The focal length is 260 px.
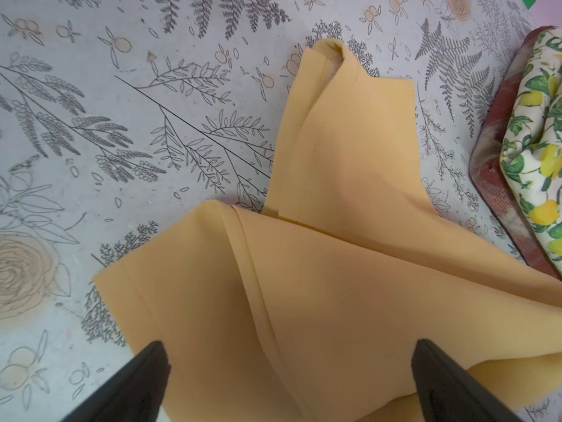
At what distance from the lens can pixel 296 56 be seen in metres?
0.196

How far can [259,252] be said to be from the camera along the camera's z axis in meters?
0.132

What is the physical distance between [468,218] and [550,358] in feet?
0.433

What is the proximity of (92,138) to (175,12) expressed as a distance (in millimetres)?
91

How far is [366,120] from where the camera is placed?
0.157 m

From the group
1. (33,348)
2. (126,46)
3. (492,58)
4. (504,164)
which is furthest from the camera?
(492,58)

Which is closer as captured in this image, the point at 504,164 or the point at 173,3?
the point at 173,3

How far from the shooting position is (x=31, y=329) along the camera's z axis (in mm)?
131

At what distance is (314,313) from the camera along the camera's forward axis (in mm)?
132

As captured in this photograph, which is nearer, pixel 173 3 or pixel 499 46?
pixel 173 3

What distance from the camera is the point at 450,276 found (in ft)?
0.450

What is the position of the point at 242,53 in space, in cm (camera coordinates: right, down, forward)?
(-2.6, -10.1, 18.1)

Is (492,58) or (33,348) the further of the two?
(492,58)

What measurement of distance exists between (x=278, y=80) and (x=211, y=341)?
16.4cm

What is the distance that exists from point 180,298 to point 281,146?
0.320 ft

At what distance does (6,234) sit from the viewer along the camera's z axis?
130mm

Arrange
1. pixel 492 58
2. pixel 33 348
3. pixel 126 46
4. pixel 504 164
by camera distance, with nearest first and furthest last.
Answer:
pixel 33 348 → pixel 126 46 → pixel 504 164 → pixel 492 58

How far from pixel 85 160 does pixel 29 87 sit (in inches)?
1.63

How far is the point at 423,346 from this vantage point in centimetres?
8.8

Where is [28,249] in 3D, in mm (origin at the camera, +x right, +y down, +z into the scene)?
(-123, 18, 133)

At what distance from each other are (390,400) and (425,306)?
0.054 m

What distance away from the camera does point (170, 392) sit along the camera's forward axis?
0.431 ft

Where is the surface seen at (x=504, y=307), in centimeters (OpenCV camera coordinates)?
(11.5, 4.7, 13.1)
